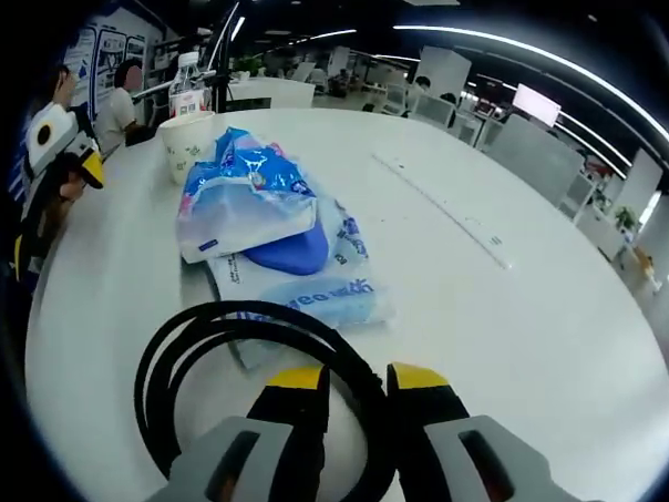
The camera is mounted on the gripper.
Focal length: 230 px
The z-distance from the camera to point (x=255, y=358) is 12.1 centimeters.
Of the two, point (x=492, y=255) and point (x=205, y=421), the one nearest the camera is point (x=205, y=421).
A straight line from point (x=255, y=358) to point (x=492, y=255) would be 26.6 centimeters long.
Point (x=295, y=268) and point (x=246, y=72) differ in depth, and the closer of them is point (x=295, y=268).
